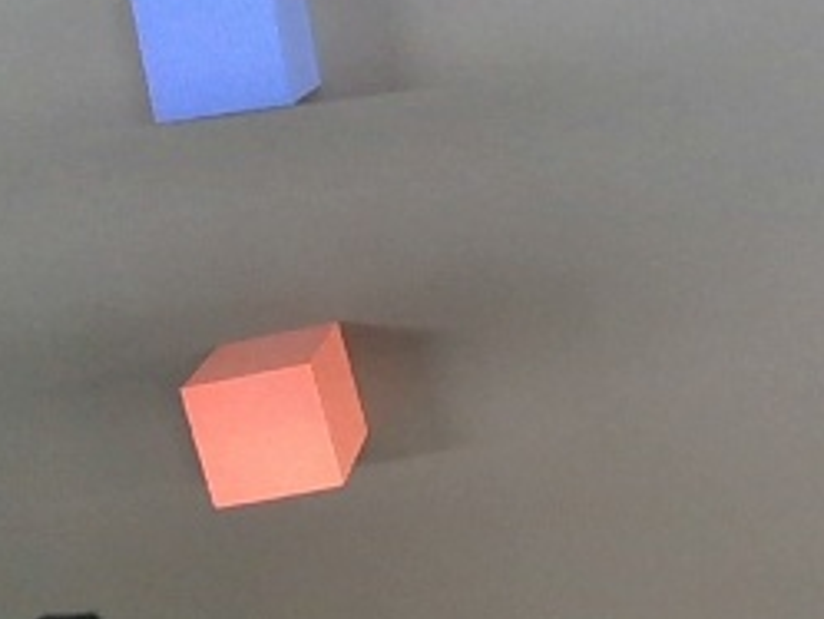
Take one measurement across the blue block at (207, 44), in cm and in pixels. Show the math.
Real size ≈ 7.1 cm
Edges: (143, 55), (309, 28)
Apparent size = √((309 − 143)² + (55 − 28)²) = 168 px
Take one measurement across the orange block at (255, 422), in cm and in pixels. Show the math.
Real size ≈ 7.8 cm
Edges: (192, 438), (358, 397)
Apparent size = √((358 − 192)² + (438 − 397)²) = 171 px
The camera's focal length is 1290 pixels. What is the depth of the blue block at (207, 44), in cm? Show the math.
Distance from the camera = focal length × real size / apparent size = 1290 × 7.1 / 168 = 54.5 cm
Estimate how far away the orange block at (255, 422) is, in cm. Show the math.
Distance from the camera = focal length × real size / apparent size = 1290 × 7.8 / 171 = 58.8 cm
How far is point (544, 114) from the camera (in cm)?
60.3
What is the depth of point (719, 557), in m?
0.65
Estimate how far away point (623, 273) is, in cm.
61.8
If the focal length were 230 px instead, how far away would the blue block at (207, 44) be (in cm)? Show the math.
Distance from the camera = focal length × real size / apparent size = 230 × 7.1 / 168 = 9.7 cm
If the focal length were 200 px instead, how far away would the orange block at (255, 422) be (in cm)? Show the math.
Distance from the camera = focal length × real size / apparent size = 200 × 7.8 / 171 = 9.1 cm
